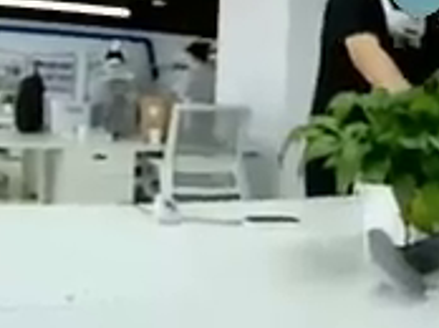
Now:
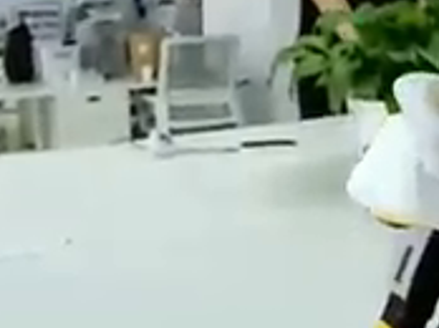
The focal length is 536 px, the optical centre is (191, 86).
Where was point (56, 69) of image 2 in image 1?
[66, 122]
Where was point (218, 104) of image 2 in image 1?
[223, 174]
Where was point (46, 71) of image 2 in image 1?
[55, 124]
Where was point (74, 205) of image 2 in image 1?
[75, 263]
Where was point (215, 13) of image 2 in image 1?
[229, 83]
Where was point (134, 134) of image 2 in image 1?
[138, 198]
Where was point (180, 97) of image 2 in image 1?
[186, 163]
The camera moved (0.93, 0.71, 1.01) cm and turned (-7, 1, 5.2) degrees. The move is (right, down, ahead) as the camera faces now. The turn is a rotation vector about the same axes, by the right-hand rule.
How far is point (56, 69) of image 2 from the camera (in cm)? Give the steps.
In image 1: (66, 122)
Lens distortion: small
Corrected for the turn = (66, 122) rotated by (7, -1, -5.2) degrees = (57, 68)
Parallax in x = 57 - 56 = 1 px, too small to triangulate
Depth by eye ≈ 343.1 cm
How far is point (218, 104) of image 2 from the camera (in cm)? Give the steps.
In image 1: (223, 174)
Lens distortion: small
Corrected for the turn = (223, 174) rotated by (7, -1, -5.2) degrees = (218, 105)
Parallax in y = 105 - 104 = 1 px, too small to triangulate
Depth by eye ≈ 290.0 cm
